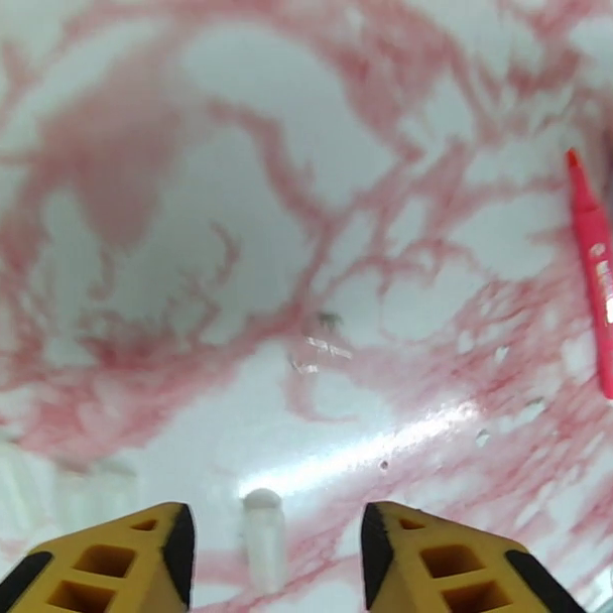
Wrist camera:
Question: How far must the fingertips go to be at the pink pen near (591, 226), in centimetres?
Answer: 16.0cm

